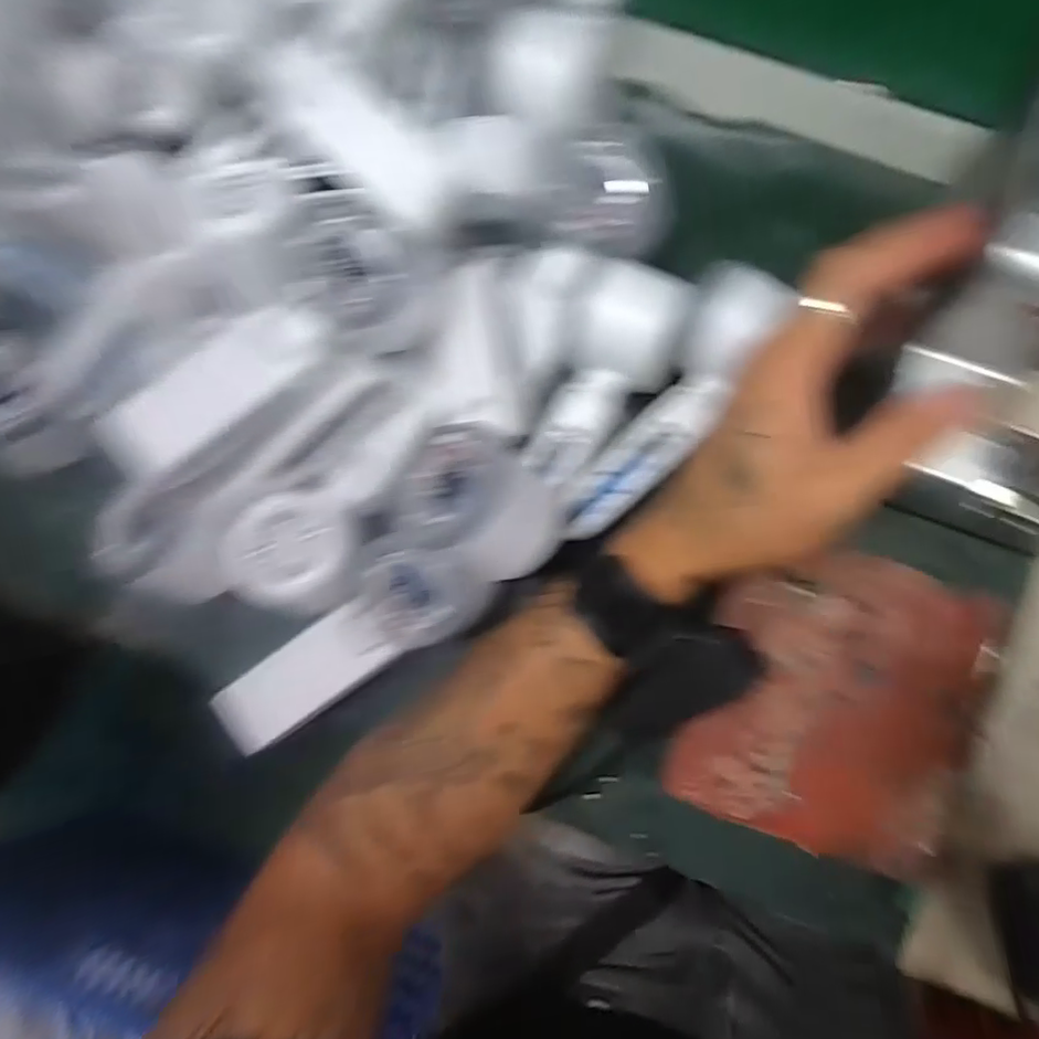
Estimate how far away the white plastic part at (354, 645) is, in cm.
35.1
